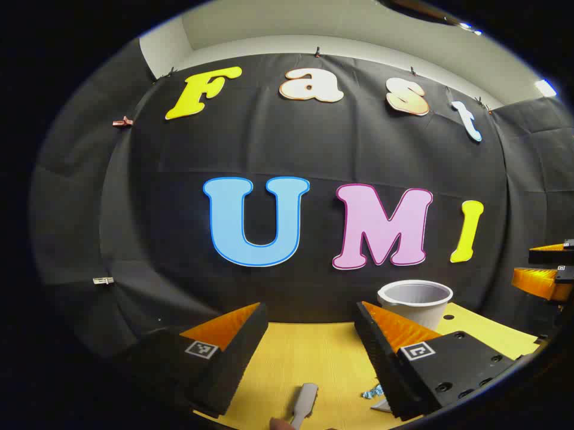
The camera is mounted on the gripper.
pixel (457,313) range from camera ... 39.1 centimetres
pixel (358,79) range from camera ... 42.1 centimetres
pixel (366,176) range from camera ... 39.9 centimetres
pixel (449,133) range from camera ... 38.7 centimetres
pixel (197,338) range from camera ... 7.7 centimetres
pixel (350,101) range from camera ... 40.7 centimetres
